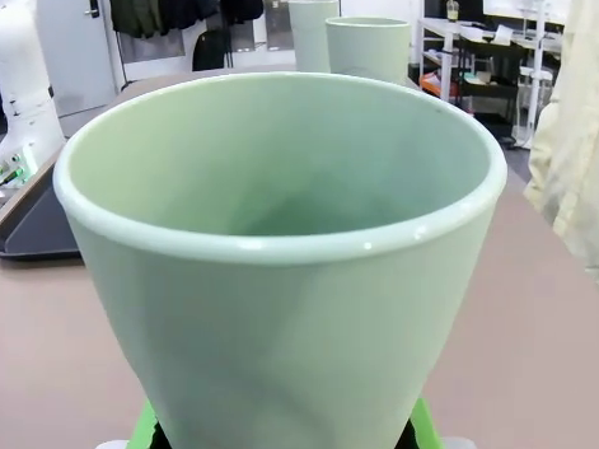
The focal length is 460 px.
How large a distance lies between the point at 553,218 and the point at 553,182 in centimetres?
5.3

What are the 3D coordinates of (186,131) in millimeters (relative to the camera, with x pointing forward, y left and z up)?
(106, 27, 22)

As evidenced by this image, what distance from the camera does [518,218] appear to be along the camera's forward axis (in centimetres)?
39.6

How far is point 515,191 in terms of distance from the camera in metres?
0.444

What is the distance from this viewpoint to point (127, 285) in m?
0.059

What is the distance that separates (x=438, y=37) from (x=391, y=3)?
0.895 meters

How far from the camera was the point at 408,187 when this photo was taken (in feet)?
0.346

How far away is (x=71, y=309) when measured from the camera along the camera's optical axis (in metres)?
0.311

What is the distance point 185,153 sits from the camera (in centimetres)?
10.7

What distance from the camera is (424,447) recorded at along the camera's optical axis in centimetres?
10.2

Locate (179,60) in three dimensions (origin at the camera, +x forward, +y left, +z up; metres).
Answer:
(3.954, 1.075, 1.529)

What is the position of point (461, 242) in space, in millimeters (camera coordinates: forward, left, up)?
(61, -22, -2)

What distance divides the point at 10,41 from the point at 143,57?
11.604 ft

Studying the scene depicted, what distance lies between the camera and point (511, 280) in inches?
12.59

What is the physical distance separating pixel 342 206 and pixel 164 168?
4.7 centimetres

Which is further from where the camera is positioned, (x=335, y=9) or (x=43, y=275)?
(x=335, y=9)

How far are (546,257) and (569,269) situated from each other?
22mm

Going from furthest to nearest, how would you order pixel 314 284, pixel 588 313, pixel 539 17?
pixel 539 17 > pixel 588 313 > pixel 314 284

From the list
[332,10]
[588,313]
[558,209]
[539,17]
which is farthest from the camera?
[539,17]

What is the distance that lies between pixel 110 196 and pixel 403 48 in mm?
406

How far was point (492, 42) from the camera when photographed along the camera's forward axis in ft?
8.334

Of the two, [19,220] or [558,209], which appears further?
[558,209]
